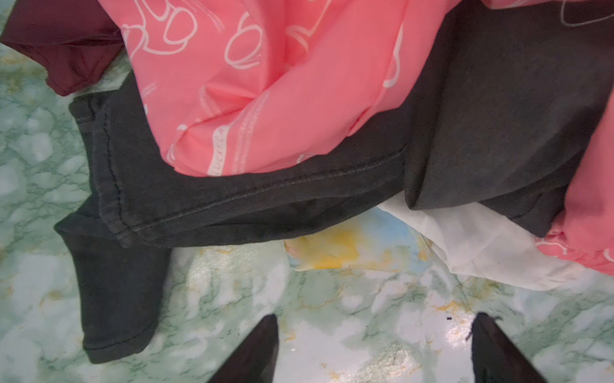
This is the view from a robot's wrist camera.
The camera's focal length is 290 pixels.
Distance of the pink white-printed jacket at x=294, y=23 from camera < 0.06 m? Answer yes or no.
No.
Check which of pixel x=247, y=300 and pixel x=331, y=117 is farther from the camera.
Pixel x=247, y=300.
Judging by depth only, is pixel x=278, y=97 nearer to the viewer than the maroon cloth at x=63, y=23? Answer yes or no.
Yes.
